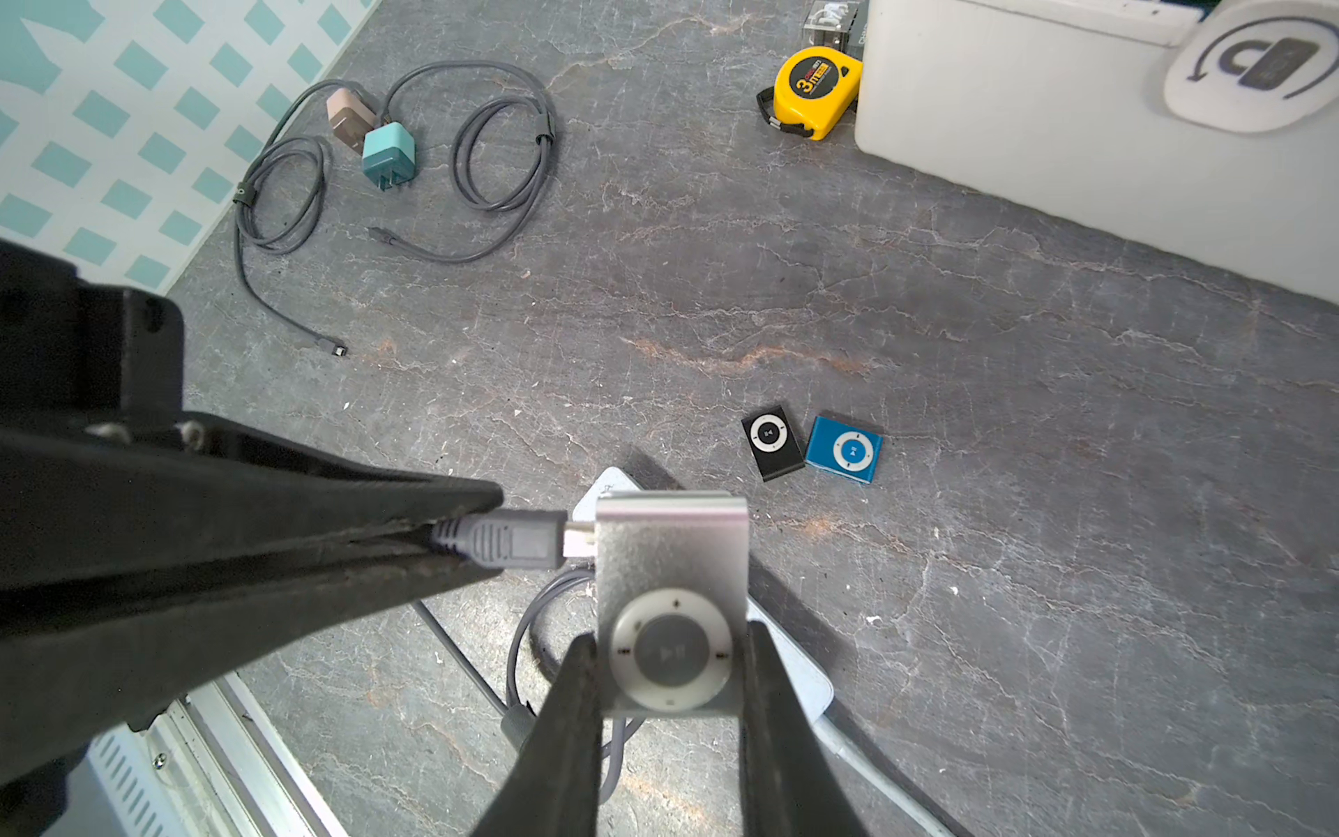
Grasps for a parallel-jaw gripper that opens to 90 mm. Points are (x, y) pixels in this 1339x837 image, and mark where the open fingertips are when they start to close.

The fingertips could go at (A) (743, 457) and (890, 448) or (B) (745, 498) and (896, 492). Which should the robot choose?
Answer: A

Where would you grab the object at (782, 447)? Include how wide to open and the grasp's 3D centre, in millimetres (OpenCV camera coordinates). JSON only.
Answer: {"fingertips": [[812, 511], [815, 386]], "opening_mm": 75, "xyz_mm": [99, 25, 300]}

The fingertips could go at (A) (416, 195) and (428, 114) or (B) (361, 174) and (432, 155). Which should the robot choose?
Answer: B

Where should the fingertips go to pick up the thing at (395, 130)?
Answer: [[368, 193], [423, 133]]

